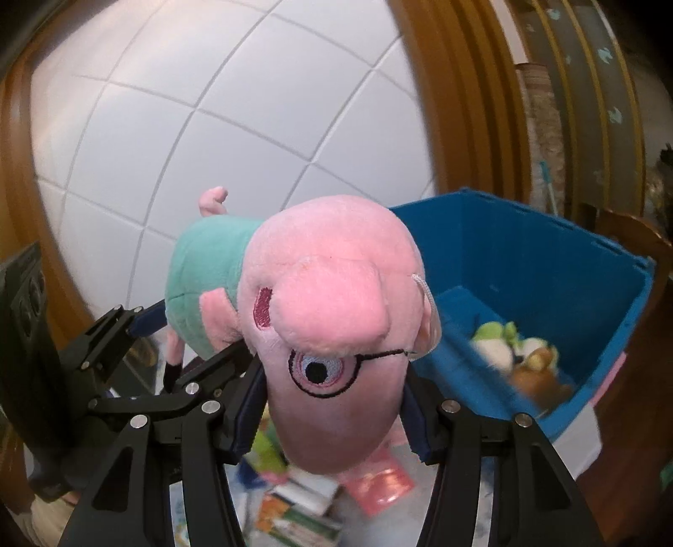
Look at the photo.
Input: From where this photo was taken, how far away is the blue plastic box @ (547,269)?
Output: The blue plastic box @ (547,269) is at a depth of 40.8 cm.
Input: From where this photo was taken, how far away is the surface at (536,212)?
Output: The surface at (536,212) is at a depth of 39.9 cm.
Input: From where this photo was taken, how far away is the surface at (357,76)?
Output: The surface at (357,76) is at a depth of 64.8 cm.
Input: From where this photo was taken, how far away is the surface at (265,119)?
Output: The surface at (265,119) is at a depth of 66.0 cm.
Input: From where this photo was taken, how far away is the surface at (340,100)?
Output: The surface at (340,100) is at a depth of 68.1 cm.
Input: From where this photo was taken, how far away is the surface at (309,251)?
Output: The surface at (309,251) is at a depth of 9.4 cm.
